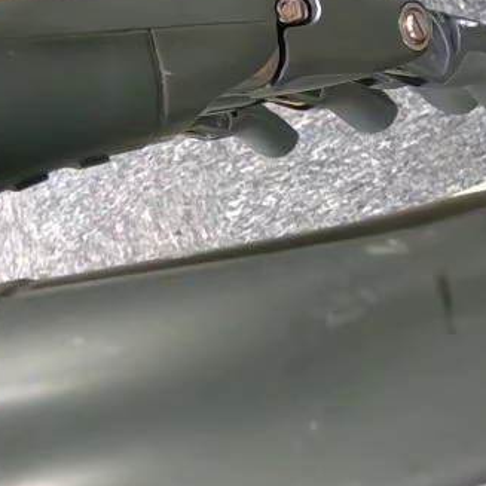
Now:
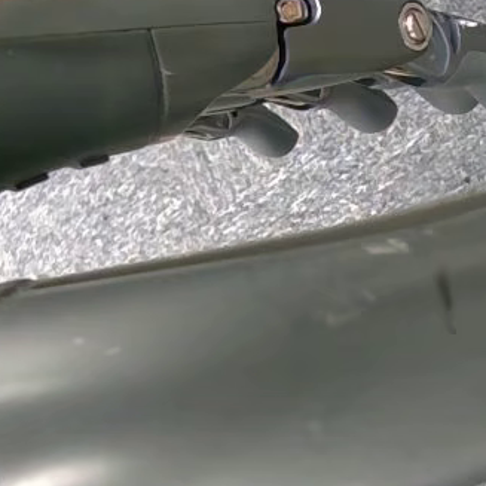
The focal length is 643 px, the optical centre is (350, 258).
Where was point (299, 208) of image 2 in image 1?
[318, 158]
